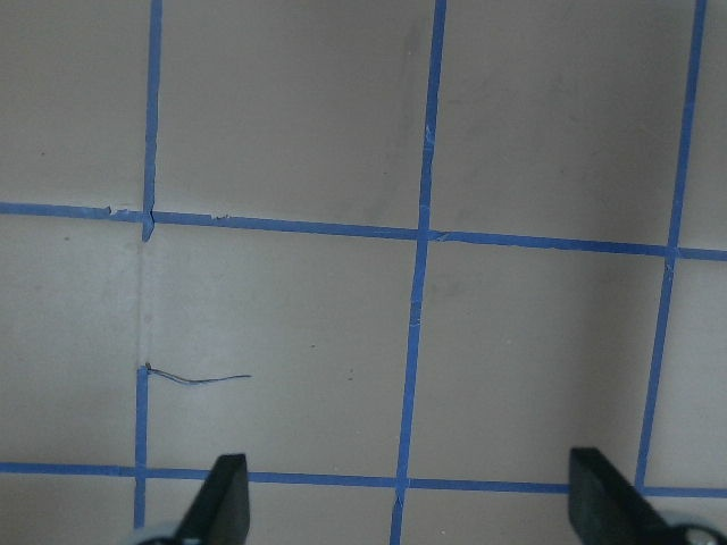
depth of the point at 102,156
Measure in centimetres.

46.1

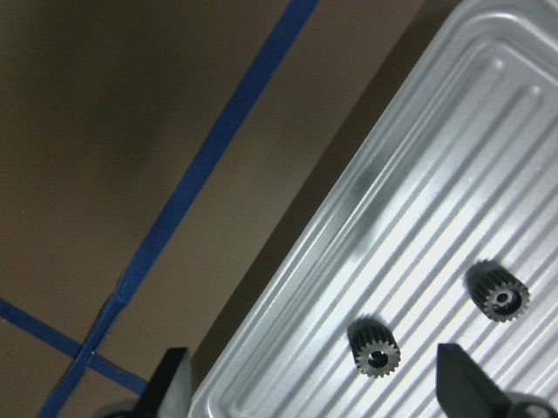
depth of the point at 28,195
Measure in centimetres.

18.8

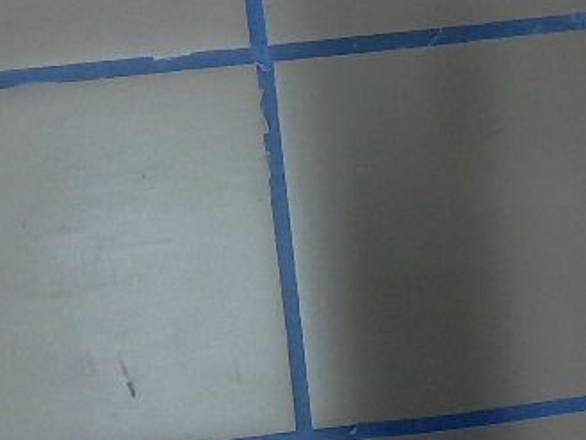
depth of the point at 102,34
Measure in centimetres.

48.7

